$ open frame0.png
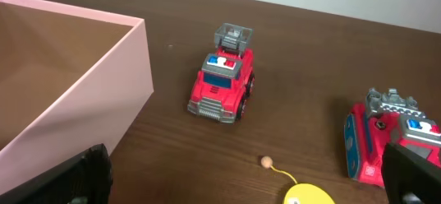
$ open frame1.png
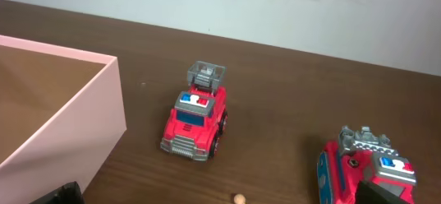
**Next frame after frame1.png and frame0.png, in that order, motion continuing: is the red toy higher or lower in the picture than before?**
higher

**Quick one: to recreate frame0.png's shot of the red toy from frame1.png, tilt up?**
no

